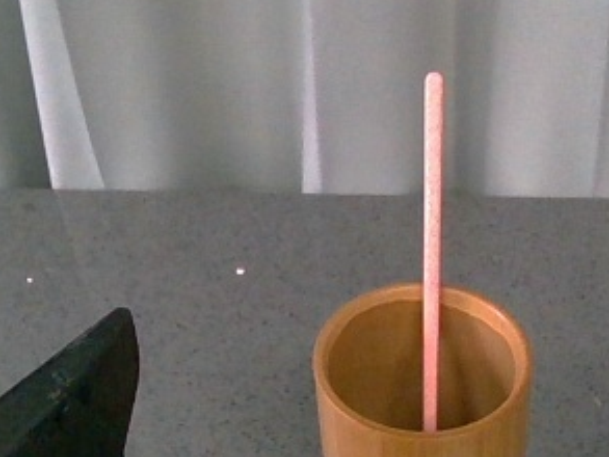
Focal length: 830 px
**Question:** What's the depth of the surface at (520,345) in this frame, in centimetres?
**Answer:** Its depth is about 31.6 centimetres.

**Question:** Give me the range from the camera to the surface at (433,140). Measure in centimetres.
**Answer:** About 33.4 centimetres from the camera.

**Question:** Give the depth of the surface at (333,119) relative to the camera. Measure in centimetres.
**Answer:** It's 61.5 centimetres away.

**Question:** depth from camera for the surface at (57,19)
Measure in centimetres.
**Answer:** Roughly 58.5 centimetres.

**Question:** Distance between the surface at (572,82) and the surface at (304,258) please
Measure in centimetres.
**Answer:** roughly 22.8 centimetres

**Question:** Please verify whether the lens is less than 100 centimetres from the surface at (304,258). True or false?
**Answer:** true

